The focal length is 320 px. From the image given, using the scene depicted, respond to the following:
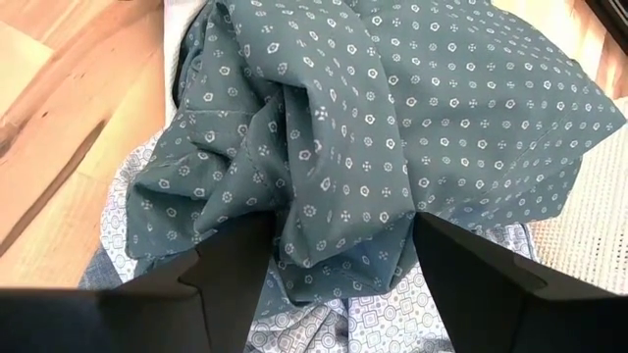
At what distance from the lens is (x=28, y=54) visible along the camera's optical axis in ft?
0.581

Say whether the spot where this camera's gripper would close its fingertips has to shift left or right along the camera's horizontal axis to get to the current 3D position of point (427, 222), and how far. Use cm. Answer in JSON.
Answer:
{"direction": "right", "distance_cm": 2.5}

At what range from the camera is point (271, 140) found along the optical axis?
0.095 meters

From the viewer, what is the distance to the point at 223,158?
0.105m

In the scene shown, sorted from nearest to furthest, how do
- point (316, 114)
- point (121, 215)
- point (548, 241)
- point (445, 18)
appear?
1. point (316, 114)
2. point (445, 18)
3. point (121, 215)
4. point (548, 241)

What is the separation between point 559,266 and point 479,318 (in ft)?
0.717

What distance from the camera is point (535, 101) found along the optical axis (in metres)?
0.118

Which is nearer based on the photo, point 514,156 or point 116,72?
point 514,156

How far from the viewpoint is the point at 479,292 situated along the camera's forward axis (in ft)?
0.237

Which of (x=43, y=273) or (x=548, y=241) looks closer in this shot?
(x=43, y=273)

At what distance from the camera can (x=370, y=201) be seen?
0.094m

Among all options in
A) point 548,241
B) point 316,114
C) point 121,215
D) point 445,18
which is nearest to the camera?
point 316,114

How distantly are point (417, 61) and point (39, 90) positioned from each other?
0.665 feet

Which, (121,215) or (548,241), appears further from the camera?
(548,241)

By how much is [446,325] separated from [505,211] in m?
0.075

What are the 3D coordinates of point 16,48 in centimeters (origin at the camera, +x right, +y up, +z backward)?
(-16.3, 7.1, -17.5)

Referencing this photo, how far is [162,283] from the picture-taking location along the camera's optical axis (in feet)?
0.198

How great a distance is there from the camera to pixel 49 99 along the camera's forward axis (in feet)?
0.591

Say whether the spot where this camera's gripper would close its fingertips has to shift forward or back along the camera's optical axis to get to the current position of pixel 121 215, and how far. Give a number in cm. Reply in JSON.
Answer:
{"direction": "forward", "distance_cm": 5.8}

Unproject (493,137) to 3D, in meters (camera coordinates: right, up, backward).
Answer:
(0.067, 0.015, -0.117)

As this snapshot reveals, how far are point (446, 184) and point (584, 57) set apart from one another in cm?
50.0

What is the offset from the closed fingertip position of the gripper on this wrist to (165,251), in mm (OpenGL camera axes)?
(-61, -7, 0)

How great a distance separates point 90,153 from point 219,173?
0.434 ft

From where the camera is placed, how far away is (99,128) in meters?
0.190

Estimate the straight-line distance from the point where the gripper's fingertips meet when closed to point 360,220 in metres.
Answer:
0.019

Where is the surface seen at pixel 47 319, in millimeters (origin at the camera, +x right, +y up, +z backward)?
(-30, -16, -36)

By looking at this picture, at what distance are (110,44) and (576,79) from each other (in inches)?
9.53
